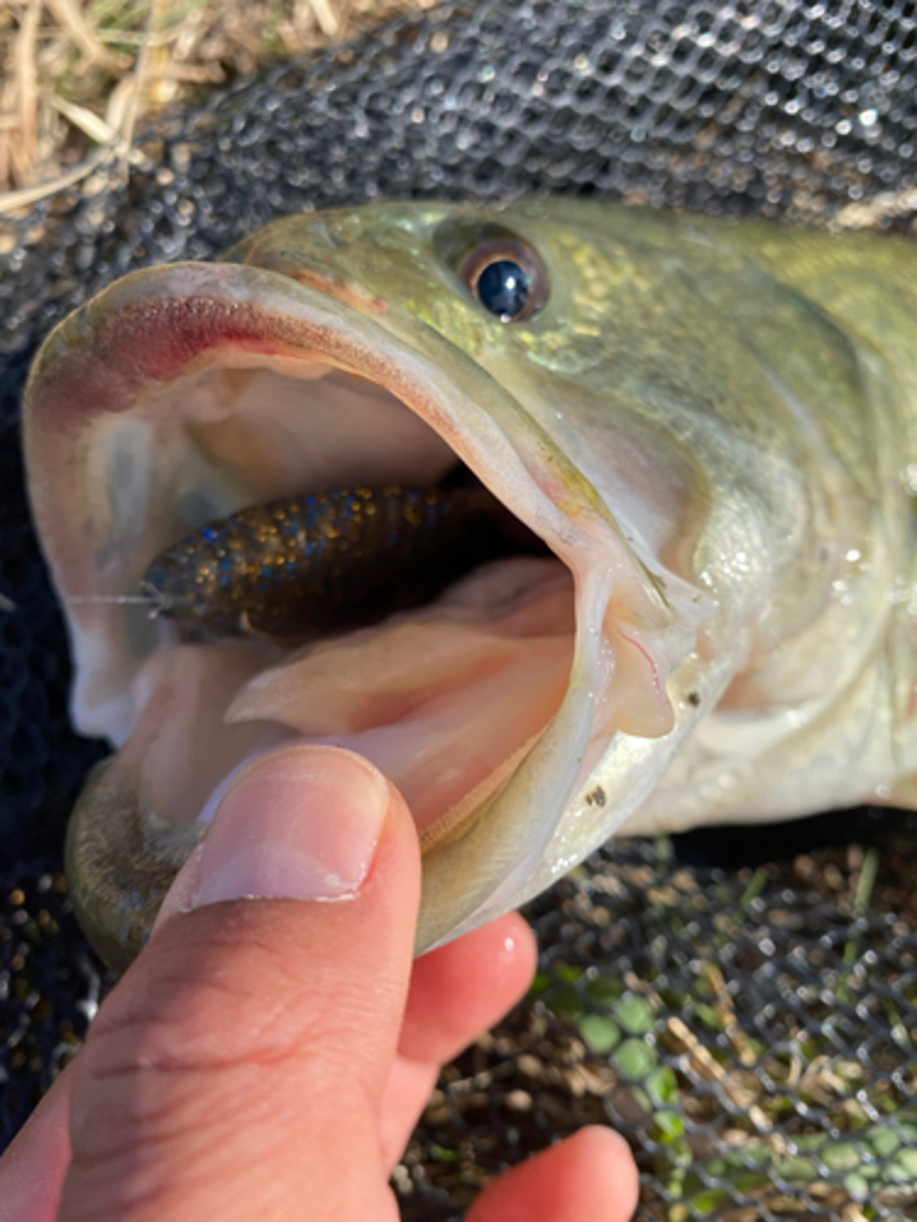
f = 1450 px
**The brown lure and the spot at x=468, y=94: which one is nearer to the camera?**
brown lure

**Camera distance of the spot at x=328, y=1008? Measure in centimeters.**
15.7

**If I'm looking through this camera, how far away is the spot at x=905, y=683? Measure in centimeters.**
23.8

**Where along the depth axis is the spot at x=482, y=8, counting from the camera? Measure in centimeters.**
27.4

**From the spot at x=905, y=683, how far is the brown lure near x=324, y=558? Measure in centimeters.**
10.1

